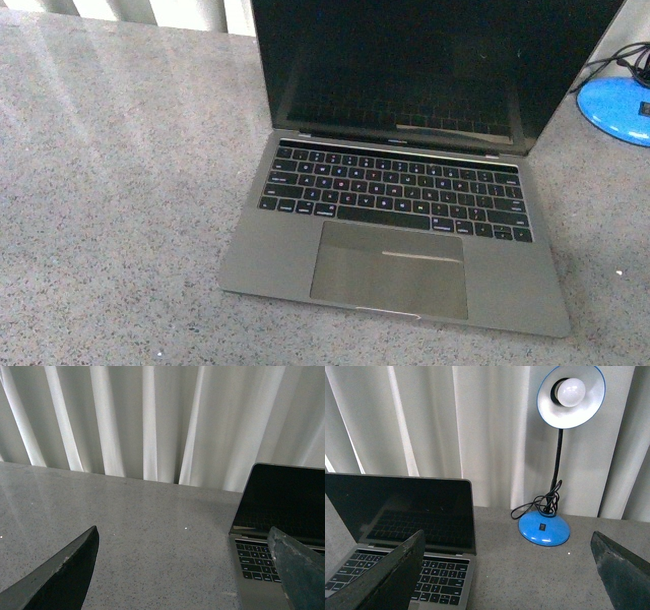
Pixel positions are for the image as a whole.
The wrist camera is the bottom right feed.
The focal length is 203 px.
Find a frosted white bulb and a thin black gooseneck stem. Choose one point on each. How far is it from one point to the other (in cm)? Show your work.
Frosted white bulb: at (569, 392), depth ≈ 36.0 cm
Thin black gooseneck stem: at (558, 457), depth ≈ 49.9 cm
Difference across the image ≈ 9.9 cm
Depth difference = 49.9 - 36.0 = 13.9 cm
Total distance = sqrt(difference across the image^2 + depth difference^2) = sqrt(9.9^2 + 13.9^2) = 17.1 cm
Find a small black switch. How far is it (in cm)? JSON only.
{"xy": [543, 527], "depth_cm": 52.7}
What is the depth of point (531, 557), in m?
0.478
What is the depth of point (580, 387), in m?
0.354
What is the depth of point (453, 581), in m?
0.407
